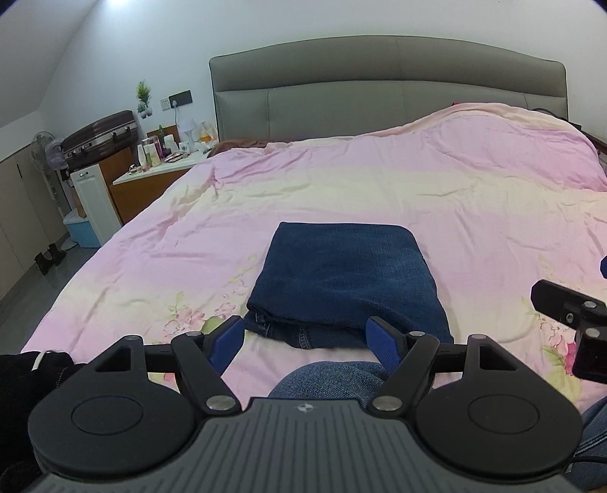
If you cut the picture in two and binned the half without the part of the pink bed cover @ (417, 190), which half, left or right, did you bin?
left
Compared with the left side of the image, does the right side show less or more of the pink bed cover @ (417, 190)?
more
